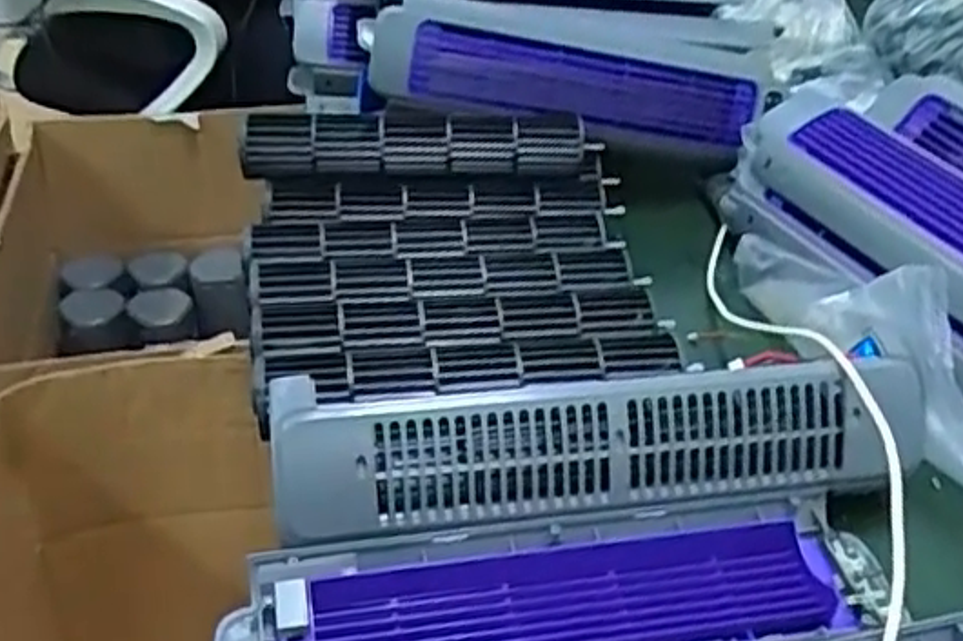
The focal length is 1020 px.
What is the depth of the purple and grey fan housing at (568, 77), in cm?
69.7
